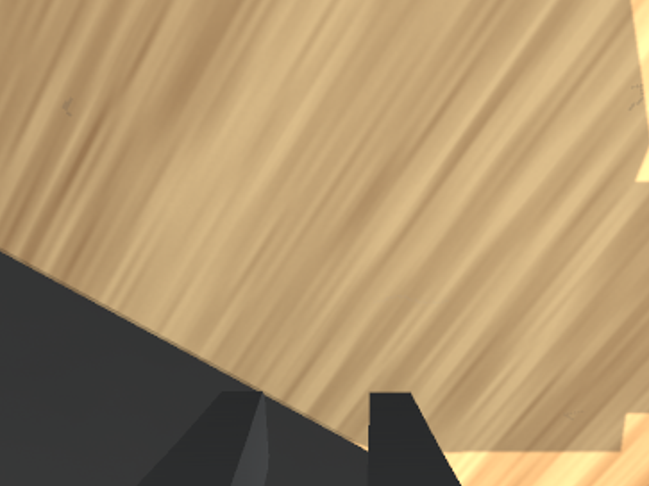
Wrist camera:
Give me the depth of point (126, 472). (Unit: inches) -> The camera is 7.3 in from point (126, 472).
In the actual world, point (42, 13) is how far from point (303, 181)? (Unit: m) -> Somewhere around 0.043 m.
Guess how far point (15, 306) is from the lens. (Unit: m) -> 0.218 m or so.
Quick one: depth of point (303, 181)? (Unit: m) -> Around 0.094 m.
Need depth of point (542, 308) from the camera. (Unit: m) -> 0.098 m from the camera.
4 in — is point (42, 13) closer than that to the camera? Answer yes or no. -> Yes.
